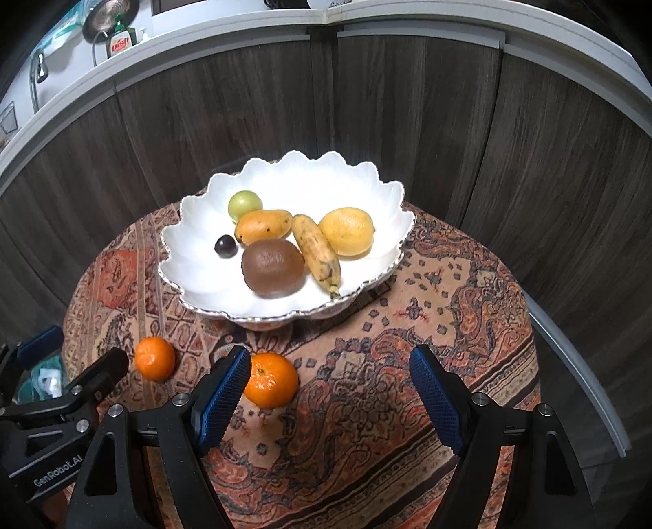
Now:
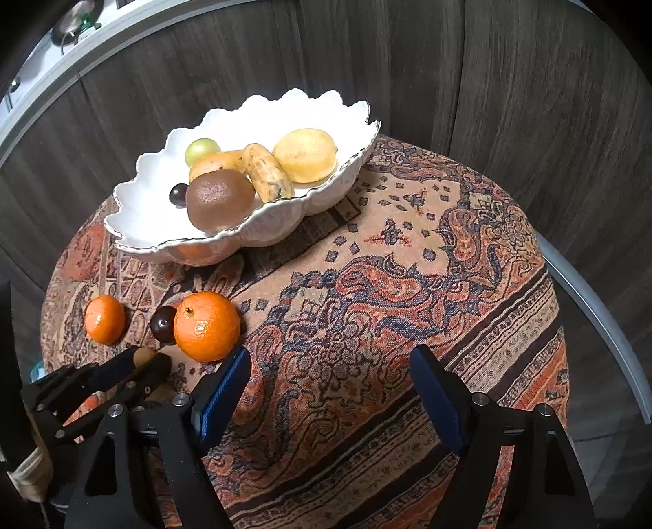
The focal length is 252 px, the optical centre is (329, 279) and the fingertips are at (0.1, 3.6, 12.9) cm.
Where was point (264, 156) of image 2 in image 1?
[315, 233]
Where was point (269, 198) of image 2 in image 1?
[321, 275]
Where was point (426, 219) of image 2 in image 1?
[441, 297]
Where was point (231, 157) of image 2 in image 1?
[276, 219]
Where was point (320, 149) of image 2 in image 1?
[363, 231]
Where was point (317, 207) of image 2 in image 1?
[363, 292]
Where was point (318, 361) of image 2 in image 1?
[357, 409]
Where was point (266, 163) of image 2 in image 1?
[318, 241]
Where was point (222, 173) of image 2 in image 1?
[277, 244]
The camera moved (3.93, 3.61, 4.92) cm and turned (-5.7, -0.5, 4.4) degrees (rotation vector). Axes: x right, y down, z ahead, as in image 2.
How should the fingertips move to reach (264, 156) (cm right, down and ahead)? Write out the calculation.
Match in image 1: (315, 233)
Lens distortion: too large to triangulate
Estimated depth ~ 19.1 cm
Right of the camera ~ -5.6 cm
Down from the camera ~ -10.5 cm
From the fingertips = (right, down, depth) - fingertips = (-5.6, -10.5, 19.1) - (0.1, 3.6, 12.9) = (-5.7, -14.1, 6.2) cm
Would the fingertips close on that exact spot? no
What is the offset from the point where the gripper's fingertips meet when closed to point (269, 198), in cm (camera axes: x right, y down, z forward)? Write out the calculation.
Match in image 1: (321, 275)
Lens distortion: small
Without the rotation = (321, 275) rotated by (5.7, 0.5, -4.4) degrees = (322, 250)
Parallax in x = 322 - 269 = 53 px
Pixels from centre = 322 - 329 = -7 px
Depth = (focal length * move right - pixels from centre * move ahead) / parallax = (252 * 3.93 - (-7) * 4.92) / 53 = (990.36 - (-34.44)) / 53 = 1024.8 / 53 = 19.3 cm
Right of the camera ~ -4.9 cm
Down from the camera ~ -6.5 cm
From the fingertips = (right, down, depth) - fingertips = (-4.9, -6.5, 19.3) - (0.1, 3.6, 12.9) = (-5.0, -10.1, 6.4) cm
Would the fingertips close on that exact spot? no
